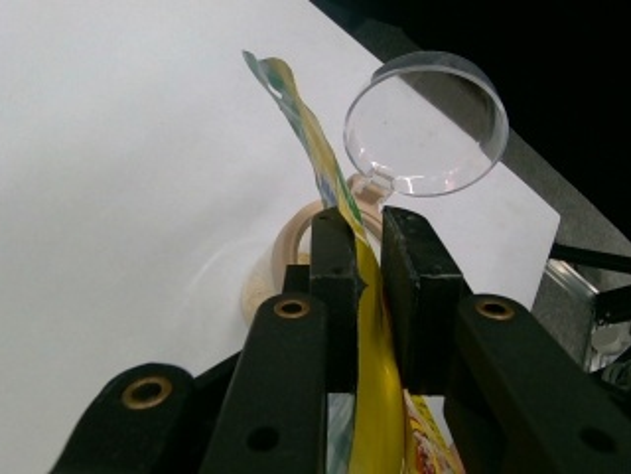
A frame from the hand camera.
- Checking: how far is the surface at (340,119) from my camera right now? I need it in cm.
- around 39.1 cm
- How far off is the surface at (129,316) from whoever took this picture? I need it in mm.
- around 268 mm
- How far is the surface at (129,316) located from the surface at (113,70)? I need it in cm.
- around 18.8 cm
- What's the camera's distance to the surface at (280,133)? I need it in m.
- around 0.360 m
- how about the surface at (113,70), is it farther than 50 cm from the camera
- no
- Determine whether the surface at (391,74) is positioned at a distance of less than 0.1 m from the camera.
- no
